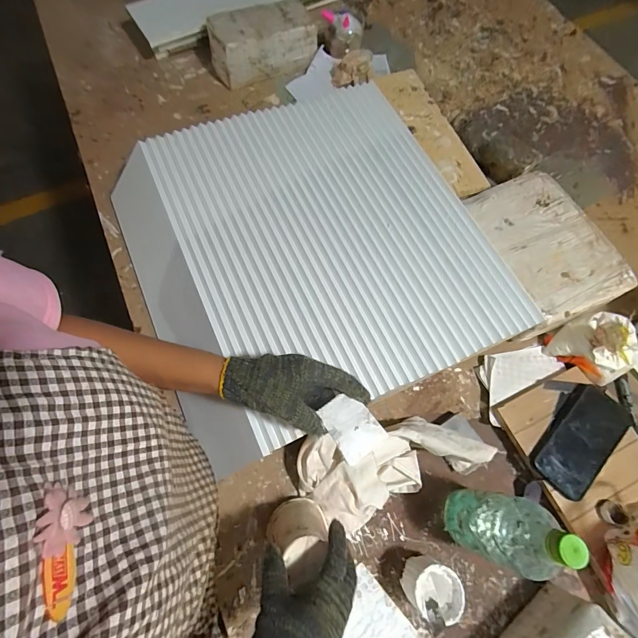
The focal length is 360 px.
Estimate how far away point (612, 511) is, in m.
0.504
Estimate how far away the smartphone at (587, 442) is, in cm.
54.4
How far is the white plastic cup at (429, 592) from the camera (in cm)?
47.3
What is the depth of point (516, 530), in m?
0.405
